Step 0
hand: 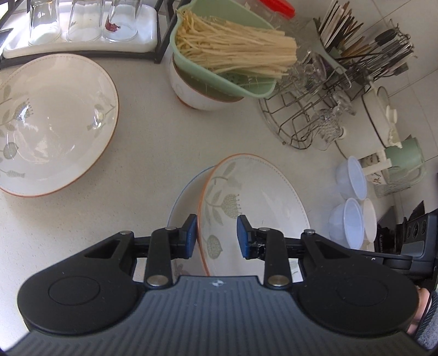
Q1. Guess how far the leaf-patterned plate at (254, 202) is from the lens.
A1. 208 millimeters

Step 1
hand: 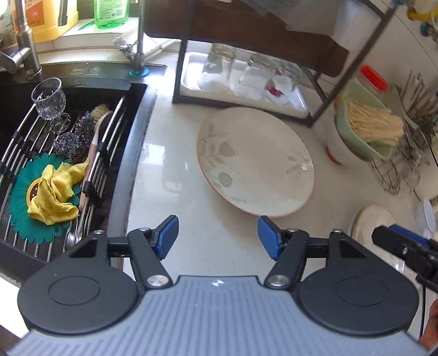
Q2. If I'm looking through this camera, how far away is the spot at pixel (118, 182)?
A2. 244 millimeters

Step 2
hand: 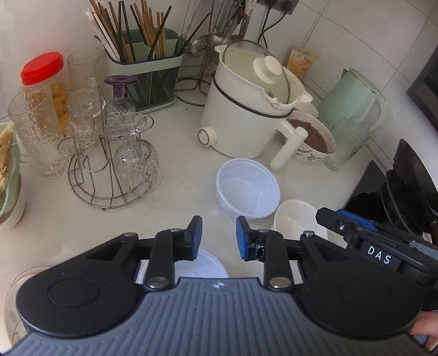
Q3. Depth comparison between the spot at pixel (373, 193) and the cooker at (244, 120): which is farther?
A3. the spot at pixel (373, 193)

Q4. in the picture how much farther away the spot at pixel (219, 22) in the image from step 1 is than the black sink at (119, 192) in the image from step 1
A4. 44 millimeters

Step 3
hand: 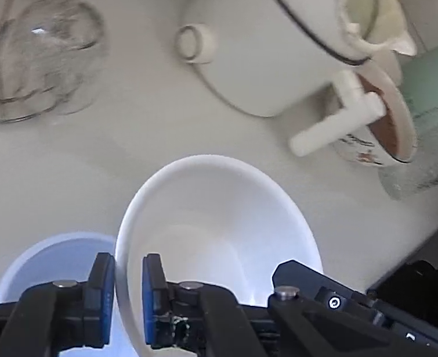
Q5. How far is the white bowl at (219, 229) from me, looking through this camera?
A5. 227 millimeters

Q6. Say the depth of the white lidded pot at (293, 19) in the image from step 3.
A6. 347 millimeters

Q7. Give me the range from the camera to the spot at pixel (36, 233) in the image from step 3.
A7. 287 millimeters

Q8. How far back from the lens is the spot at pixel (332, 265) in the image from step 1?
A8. 62 millimeters

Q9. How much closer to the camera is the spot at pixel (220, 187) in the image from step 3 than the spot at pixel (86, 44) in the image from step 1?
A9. 145 millimeters

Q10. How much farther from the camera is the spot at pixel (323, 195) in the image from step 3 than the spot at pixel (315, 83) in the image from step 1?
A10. 130 millimeters

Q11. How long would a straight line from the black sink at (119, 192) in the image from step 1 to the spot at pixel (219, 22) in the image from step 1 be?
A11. 312 millimeters

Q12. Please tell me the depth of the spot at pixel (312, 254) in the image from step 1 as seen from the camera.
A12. 87 millimeters

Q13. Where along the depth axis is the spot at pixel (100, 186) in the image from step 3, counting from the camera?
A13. 331 millimeters

